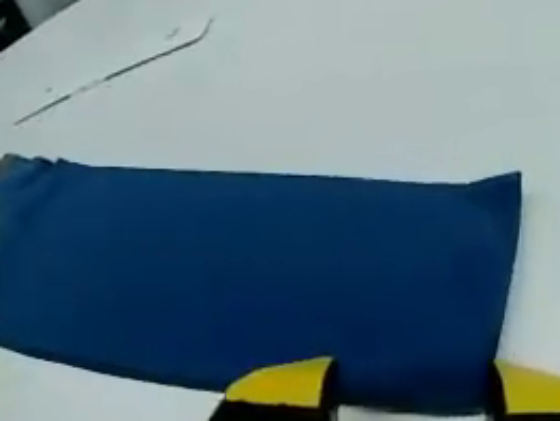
Prompt: What's the depth to the blue sleeve at pixel x=253, y=270? In centimetres, please.
Response: 19.9 cm.

Prompt: The surface at x=69, y=148 closer than the surface at x=509, y=400?
Response: No.

Prompt: What distance is the surface at x=251, y=204 from the camera at? In centimetres, please.
Response: 22.5 cm.

